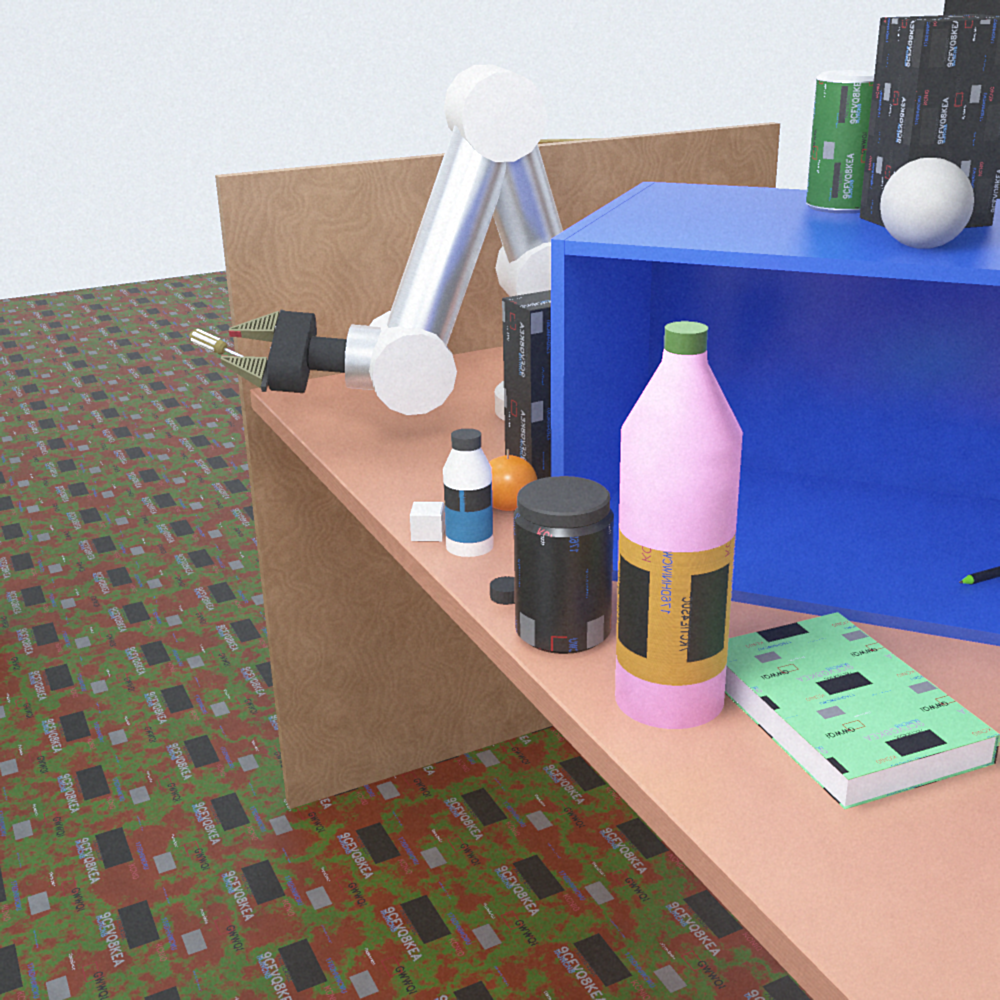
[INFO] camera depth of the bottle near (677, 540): 0.88 m
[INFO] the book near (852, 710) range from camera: 0.92 m
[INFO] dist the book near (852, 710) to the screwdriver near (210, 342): 0.89 m
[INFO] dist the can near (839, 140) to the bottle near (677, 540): 0.46 m
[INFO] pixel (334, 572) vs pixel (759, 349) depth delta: 0.55 m
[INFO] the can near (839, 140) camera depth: 1.10 m
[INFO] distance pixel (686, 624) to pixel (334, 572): 1.05 m
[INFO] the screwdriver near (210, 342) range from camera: 1.46 m
